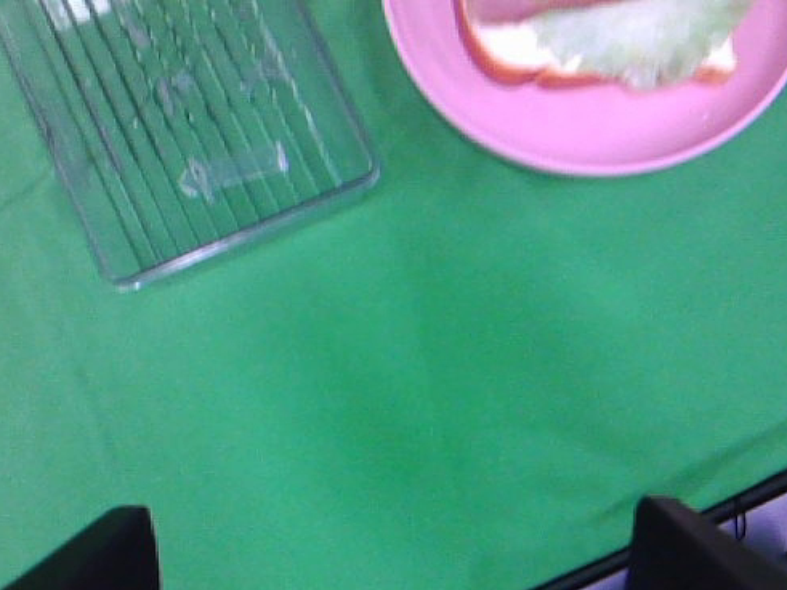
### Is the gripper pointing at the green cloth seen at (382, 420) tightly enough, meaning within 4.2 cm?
no

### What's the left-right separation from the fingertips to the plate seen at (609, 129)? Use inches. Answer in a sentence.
Lining my fingers up with the plate seen at (609, 129) takes a sideways move of 4.5 in right.

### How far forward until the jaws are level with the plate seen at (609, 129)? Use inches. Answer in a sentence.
The forward distance from the fingertips along the tool axis to the plate seen at (609, 129) is 12.2 in.

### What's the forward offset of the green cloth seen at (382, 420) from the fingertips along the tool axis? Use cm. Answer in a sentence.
The green cloth seen at (382, 420) lies ahead of the gripper tips, along the gripper axis, by 25.2 cm.

